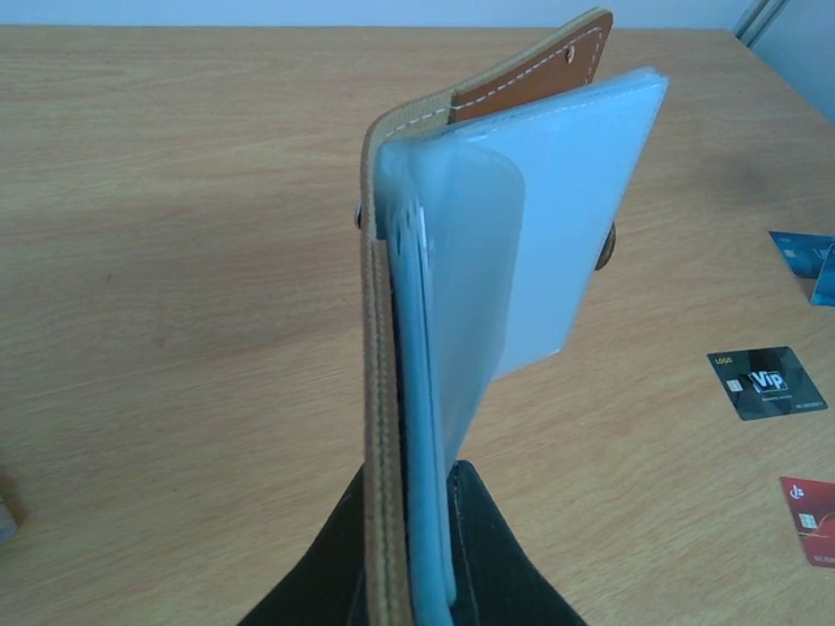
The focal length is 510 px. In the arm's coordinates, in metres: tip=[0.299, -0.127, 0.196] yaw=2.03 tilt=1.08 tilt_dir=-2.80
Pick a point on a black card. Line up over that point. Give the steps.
Black card: at (766, 380)
Going straight down, the gripper lands at: (329, 597)
Offset right in the image: about 0.311 m
Offset up in the image: about 0.154 m
Image right, in the arm's axes = (cos(yaw), sin(yaw)) = (cos(2.03), sin(2.03)) = (-0.443, 0.896)
Image up, in the arm's axes = (-sin(yaw), cos(yaw)) = (-0.896, -0.443)
Move = offset right * image right + offset up * image up = 0.311 * (-0.443, 0.896) + 0.154 * (-0.896, -0.443) = (-0.276, 0.210) m
Goal = tip + move = (0.299, -0.127) + (-0.276, 0.210) = (0.023, 0.083) m
Distance to move = sqrt((-0.276)^2 + 0.210^2) = 0.347 m
Lined up before the move (within 0.02 m)? 0.347 >= 0.02, so no
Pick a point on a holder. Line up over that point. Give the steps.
Holder: at (390, 339)
Going straight down, the gripper lands at: (329, 597)
Offset right in the image: about -0.013 m (as if seen from straight overhead; perspective puts the point's pixel right of the landing spot)
Offset up in the image: about 0.008 m
Image right, in the arm's axes = (cos(yaw), sin(yaw)) = (cos(2.03), sin(2.03)) = (-0.443, 0.896)
Image up, in the arm's axes = (-sin(yaw), cos(yaw)) = (-0.896, -0.443)
Move = offset right * image right + offset up * image up = -0.013 * (-0.443, 0.896) + 0.008 * (-0.896, -0.443) = (-0.001, -0.015) m
Goal = tip + move = (0.299, -0.127) + (-0.001, -0.015) = (0.298, -0.142) m
Distance to move = sqrt((-0.001)^2 + (-0.015)^2) = 0.015 m
Lined up before the move (within 0.02 m)? 0.015 < 0.02, so yes
